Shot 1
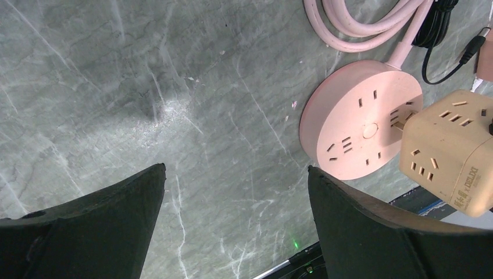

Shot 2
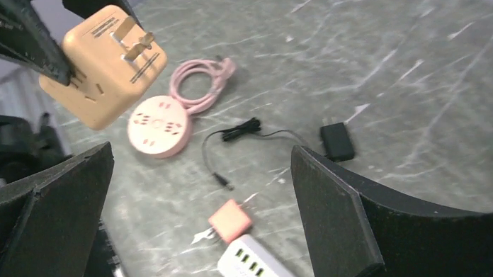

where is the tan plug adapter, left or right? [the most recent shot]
Left.
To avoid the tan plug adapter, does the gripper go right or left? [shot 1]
Left.
